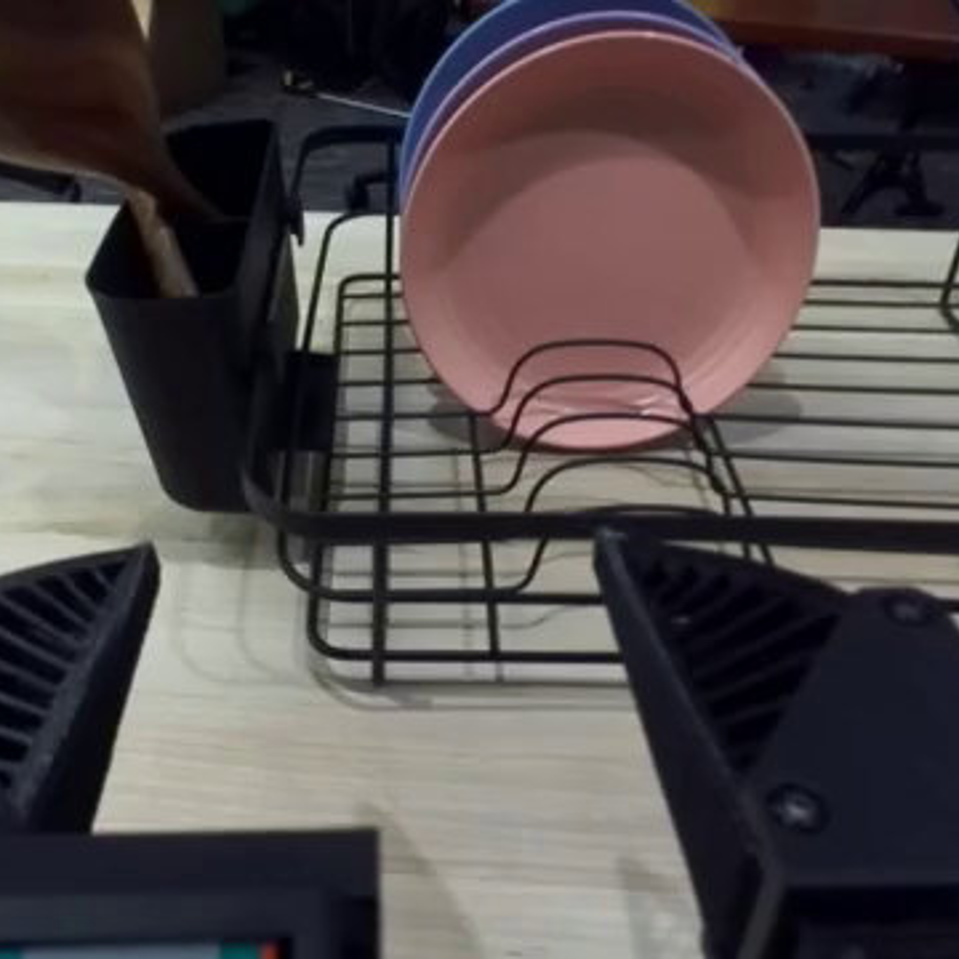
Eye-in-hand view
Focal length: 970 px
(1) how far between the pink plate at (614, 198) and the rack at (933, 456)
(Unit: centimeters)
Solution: 19.5 cm.
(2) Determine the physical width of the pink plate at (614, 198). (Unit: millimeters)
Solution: 174 mm.
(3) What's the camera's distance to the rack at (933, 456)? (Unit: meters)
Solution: 0.451 m.
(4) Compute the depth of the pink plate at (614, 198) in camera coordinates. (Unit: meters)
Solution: 0.418 m.
